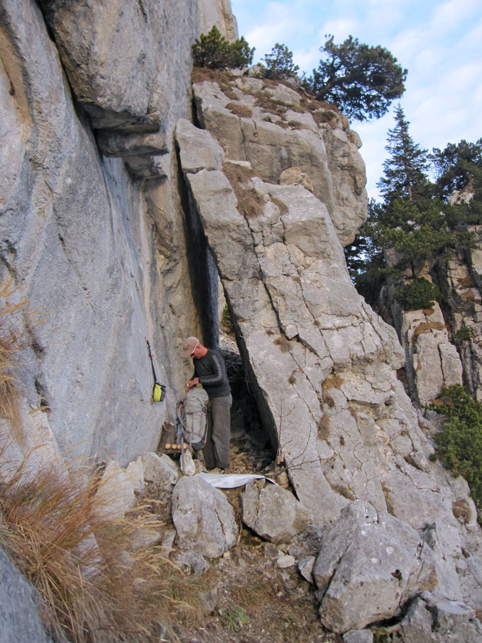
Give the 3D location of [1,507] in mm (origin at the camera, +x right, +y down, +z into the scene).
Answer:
(-1798, 1391, 3832)

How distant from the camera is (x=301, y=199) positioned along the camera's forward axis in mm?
13126

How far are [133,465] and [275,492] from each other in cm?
213

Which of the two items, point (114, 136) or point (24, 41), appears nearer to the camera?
point (24, 41)

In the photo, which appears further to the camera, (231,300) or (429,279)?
(429,279)

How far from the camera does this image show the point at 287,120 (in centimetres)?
1547

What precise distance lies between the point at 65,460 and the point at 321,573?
118 inches

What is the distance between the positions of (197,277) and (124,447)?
7371 mm

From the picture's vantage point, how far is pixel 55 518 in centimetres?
407

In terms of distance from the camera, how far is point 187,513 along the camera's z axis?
255 inches

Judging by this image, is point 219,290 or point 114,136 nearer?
point 114,136

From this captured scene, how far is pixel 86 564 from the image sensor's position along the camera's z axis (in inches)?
156

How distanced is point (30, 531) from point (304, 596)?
3290 mm

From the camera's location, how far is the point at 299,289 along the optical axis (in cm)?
1189

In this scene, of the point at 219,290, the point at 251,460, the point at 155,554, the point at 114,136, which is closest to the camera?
the point at 155,554

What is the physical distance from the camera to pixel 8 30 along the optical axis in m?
5.14

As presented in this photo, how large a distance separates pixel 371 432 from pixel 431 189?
22667 millimetres

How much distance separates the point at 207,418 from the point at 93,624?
6.78 m

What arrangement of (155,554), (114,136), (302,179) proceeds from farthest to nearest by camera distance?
(302,179) > (114,136) > (155,554)

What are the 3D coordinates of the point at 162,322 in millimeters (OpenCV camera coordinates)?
(-1711, 22, 11181)

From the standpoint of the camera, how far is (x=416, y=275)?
25.7 m

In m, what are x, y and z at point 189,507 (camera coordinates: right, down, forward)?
(-0.66, 2.38, 6.54)

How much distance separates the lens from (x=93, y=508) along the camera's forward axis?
447cm
